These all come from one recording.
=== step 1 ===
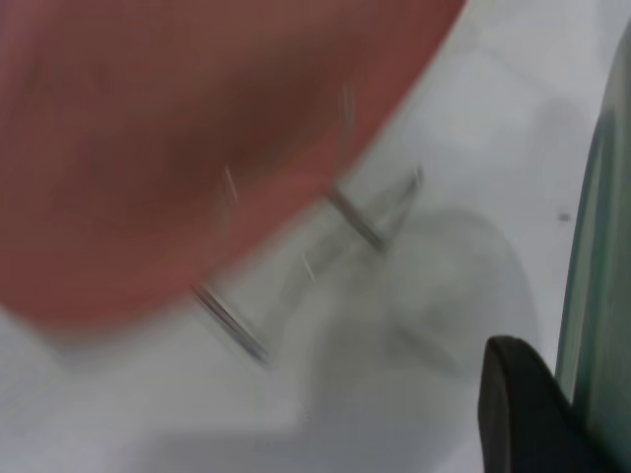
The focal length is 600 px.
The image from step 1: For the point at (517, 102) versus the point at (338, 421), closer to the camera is the point at (338, 421).
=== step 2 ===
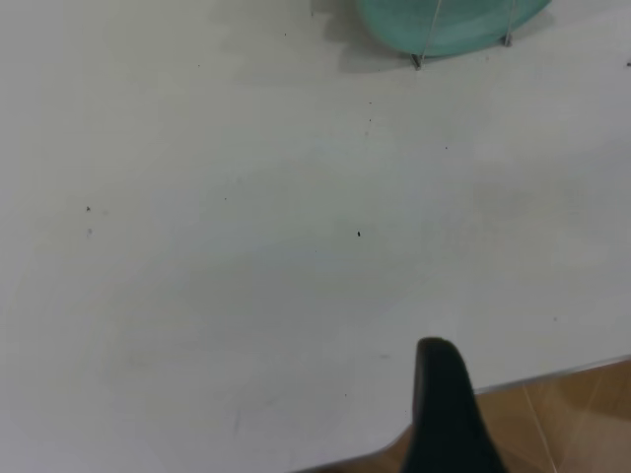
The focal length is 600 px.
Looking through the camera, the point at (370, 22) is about 48.9cm away.
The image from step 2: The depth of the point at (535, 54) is 52.9cm.
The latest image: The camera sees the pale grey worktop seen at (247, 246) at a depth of 46.0cm.
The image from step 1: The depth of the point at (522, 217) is 32.3cm.
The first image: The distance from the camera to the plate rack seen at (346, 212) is 30.8cm.
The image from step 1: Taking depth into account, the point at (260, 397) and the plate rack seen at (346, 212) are 10.1cm apart.
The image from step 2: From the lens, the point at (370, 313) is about 43.5cm away.
